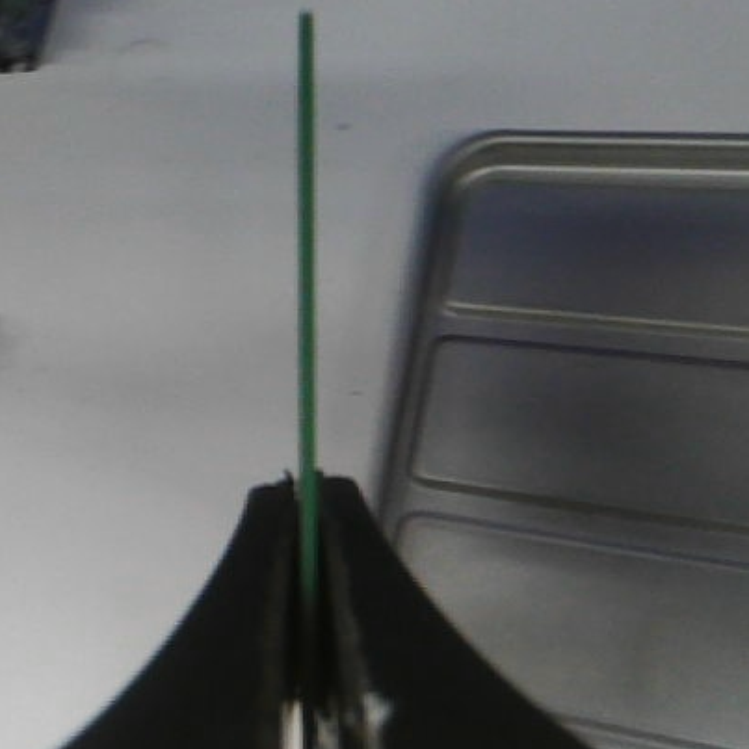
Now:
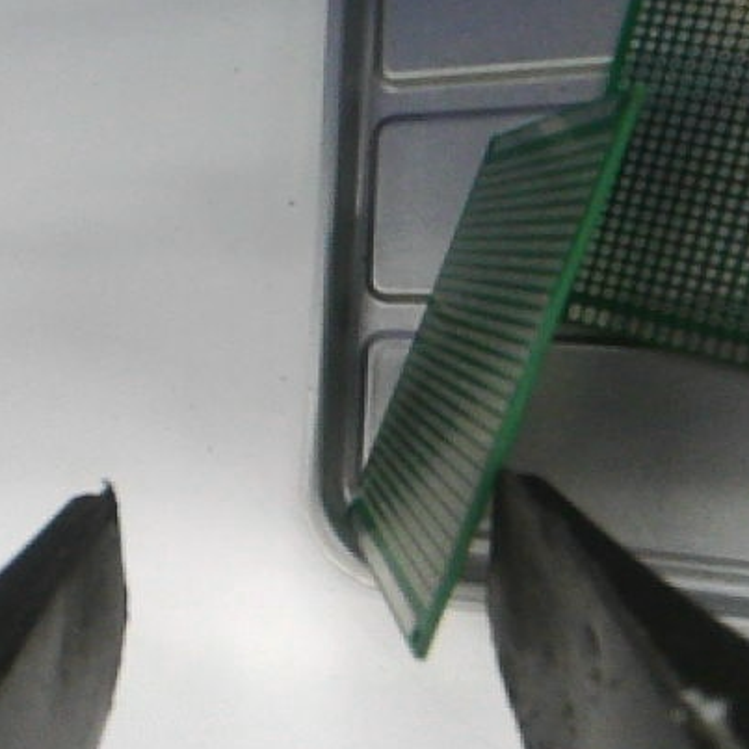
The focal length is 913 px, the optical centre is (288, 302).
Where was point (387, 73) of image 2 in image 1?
[449, 302]
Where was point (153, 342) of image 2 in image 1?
[220, 496]
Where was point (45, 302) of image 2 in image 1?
[129, 448]
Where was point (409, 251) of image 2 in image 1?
[452, 446]
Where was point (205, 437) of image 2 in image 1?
hidden
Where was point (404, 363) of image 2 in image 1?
[441, 542]
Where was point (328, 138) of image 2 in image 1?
[395, 345]
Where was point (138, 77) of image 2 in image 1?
[241, 274]
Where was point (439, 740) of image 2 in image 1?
out of view
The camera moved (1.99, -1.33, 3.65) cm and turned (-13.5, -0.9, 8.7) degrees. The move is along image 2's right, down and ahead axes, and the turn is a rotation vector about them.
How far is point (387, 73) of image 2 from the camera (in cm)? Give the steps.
Match in image 1: (449, 302)
Lens distortion: small
With the camera's turn undone = (449, 302) rotated by (13.5, 0.9, -8.7) degrees = (451, 57)
Disparity in x = 451 - 387 = 64 px
Pixels from centre = 451 - 288 = 163 px
Depth = (focal length * move right - pixels from centre * move ahead) / disparity = (913 * 1.99 - 163 * 3.65) / 64 = (1816.87 - 594.95) / 64 = 1221.92 / 64 = 19.1 cm
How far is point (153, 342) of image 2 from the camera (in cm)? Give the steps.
Match in image 1: (220, 496)
Lens distortion: small
With the camera's turn undone = (220, 496) rotated by (13.5, 0.9, -8.7) degrees = (249, 286)
Disparity in x = 249 - 153 = 96 px
Pixels from centre = 249 - 288 = -39 px
Depth = (focal length * move right - pixels from centre * move ahead) / disparity = (913 * 1.99 - (-39) * 3.65) / 96 = (1816.87 - (-142.35)) / 96 = 1959.22 / 96 = 20.4 cm
